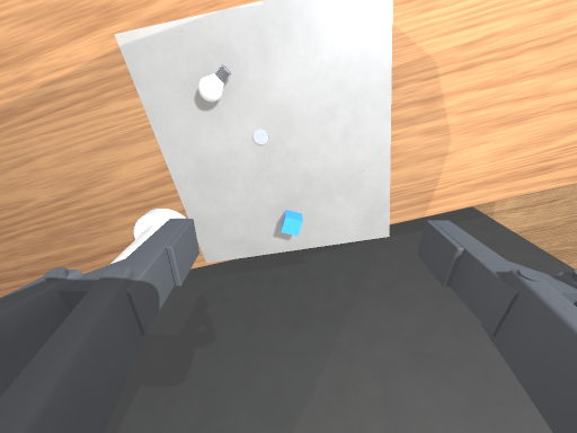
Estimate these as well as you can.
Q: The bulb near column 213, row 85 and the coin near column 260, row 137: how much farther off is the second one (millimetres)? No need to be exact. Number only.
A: 48
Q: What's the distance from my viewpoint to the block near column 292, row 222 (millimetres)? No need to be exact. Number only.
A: 363
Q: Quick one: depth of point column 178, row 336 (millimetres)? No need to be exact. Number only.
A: 740
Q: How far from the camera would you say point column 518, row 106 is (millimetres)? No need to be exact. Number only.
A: 317
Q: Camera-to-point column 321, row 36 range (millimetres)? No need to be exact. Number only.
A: 283
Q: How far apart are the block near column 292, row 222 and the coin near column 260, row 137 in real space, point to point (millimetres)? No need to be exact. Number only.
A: 129
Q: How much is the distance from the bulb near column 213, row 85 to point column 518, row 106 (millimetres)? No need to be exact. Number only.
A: 388
